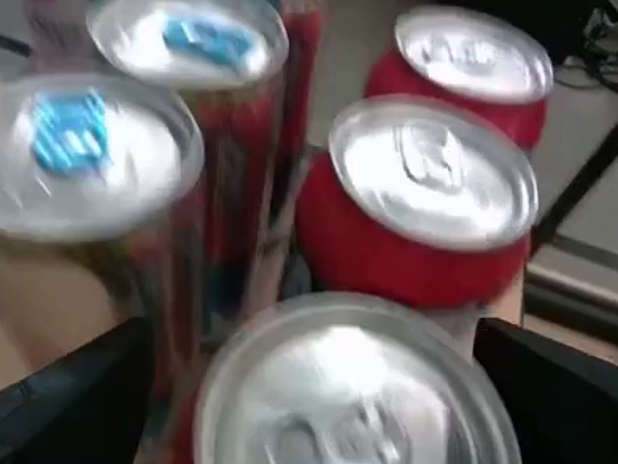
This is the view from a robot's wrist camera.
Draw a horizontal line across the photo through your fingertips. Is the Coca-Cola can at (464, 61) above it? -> Yes.
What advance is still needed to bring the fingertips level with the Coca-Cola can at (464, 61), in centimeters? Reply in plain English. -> About 8.0 cm.
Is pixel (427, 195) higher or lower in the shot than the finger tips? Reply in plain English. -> Pixel (427, 195) is higher in the shot.
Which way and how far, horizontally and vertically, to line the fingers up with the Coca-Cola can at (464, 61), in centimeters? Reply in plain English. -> Move the gripper 4.9 cm to the right and 5.6 cm up.
